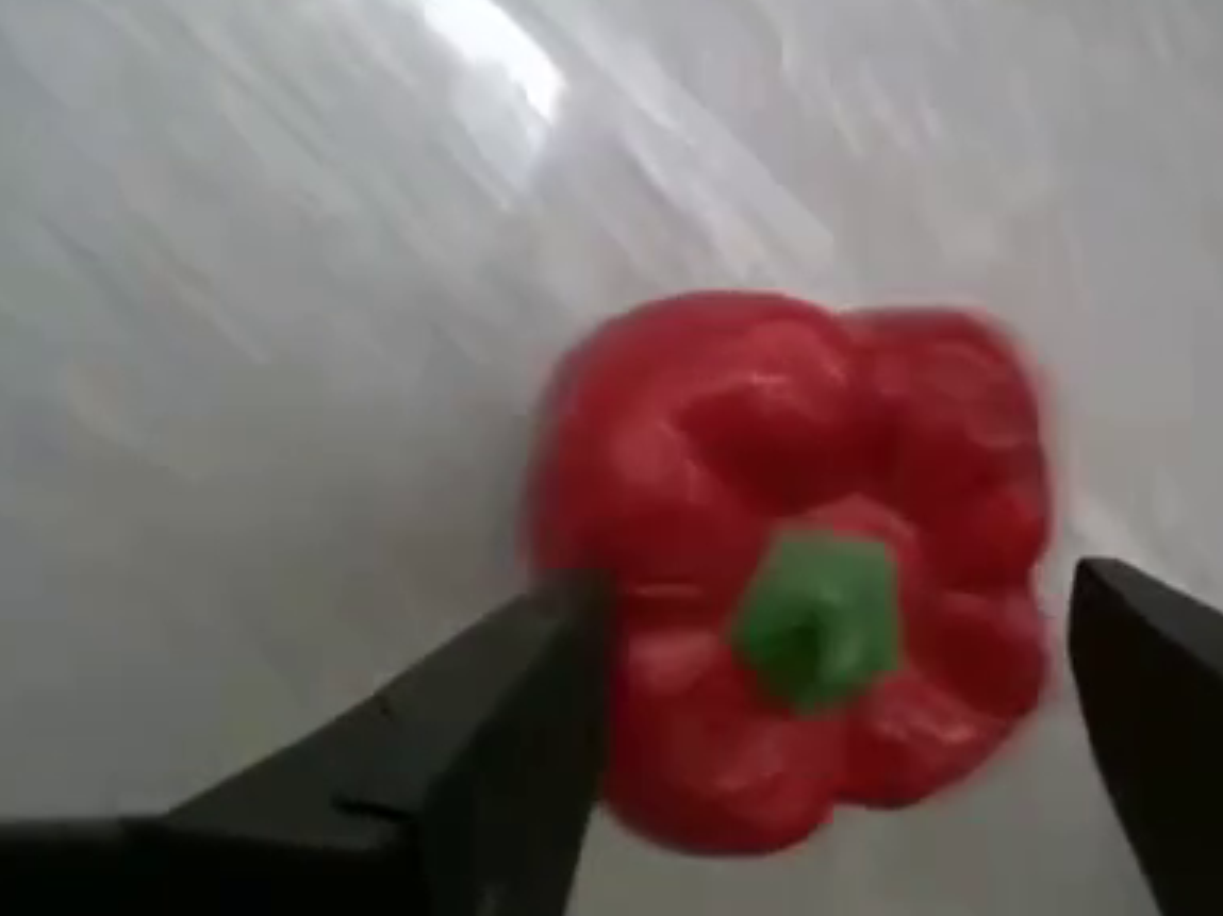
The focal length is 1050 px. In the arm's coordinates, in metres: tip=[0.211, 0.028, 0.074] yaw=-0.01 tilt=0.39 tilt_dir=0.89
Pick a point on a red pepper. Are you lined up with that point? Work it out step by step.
Red pepper: at (796, 569)
Where the gripper would land: (834, 609)
Error right in the picture ≈ -0.003 m
Error up in the picture ≈ 0.003 m
Picture right, in the arm's axes = (cos(yaw), sin(yaw)) = (cos(-0.01), sin(-0.01)) = (1.000, -0.010)
Picture up, in the arm's axes = (-sin(yaw), cos(yaw)) = (0.010, 1.000)
Move = error right · picture right + error up · picture up = -0.003 · (1.000, -0.010) + 0.003 · (0.010, 1.000) = (-0.003, 0.003) m
Target = tip + move = (0.211, 0.028) + (-0.003, 0.003) = (0.208, 0.031) m
Length of the move = √((-0.003)² + 0.003²) = 0.004 m
Lined up (within 0.02 m)? 0.004 < 0.02, so yes
